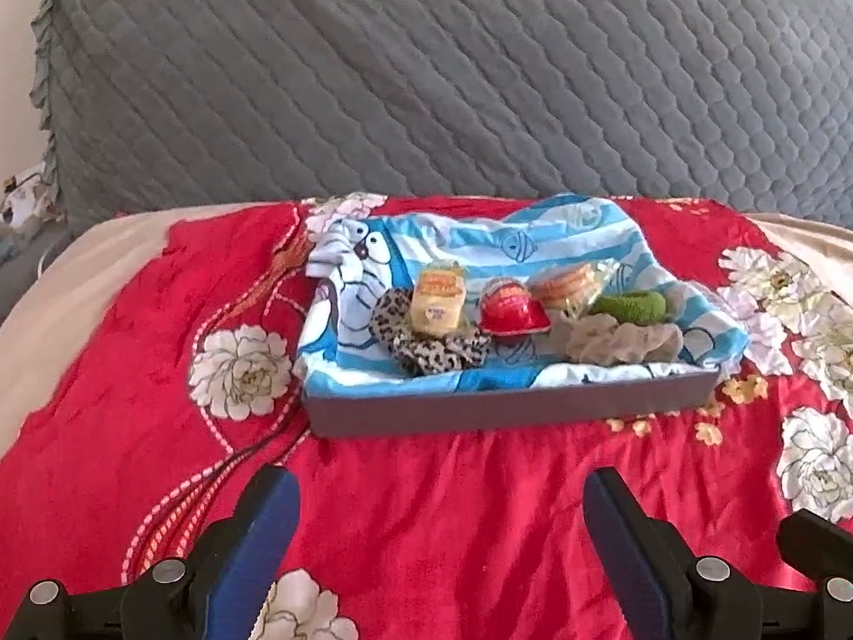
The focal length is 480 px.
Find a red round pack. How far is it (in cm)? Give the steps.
Position in the image: (513, 313)
Edges: (479, 310), (544, 310)
Span in pixels = 544 - 479 = 65 px
Real span ≈ 5.1 cm
Distance = focal length × real span / span in pixels = 480 × 5.1 / 65 = 37.7 cm
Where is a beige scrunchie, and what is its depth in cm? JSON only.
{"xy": [623, 340], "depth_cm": 31.0}
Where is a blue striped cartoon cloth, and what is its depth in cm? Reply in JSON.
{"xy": [531, 240], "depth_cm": 45.6}
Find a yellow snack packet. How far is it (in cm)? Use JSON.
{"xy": [440, 301], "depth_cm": 34.2}
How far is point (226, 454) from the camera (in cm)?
28.7
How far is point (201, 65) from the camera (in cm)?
52.5
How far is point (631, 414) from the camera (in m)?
0.328
